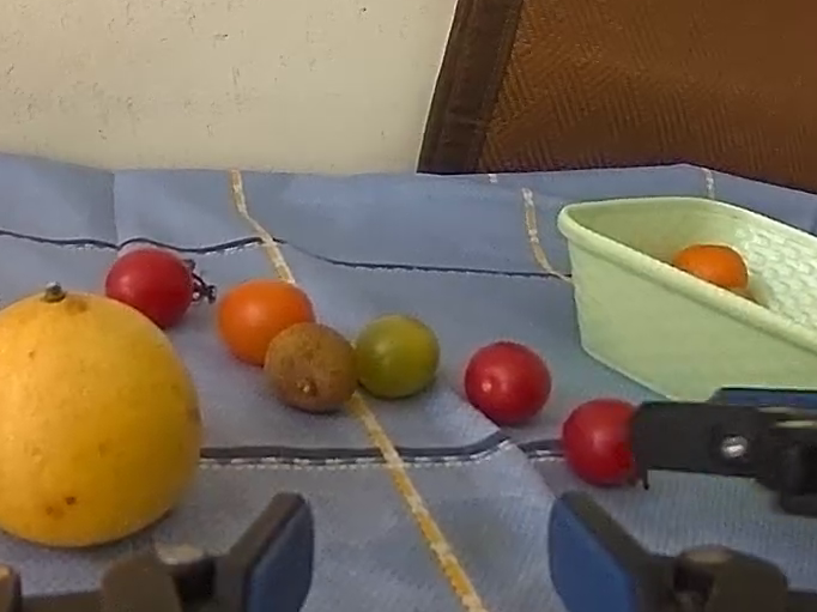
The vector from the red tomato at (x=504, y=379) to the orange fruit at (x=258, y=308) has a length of 8.5 centimetres.
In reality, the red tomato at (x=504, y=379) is 2.9 centimetres wide.
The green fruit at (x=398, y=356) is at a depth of 29.4 centimetres.
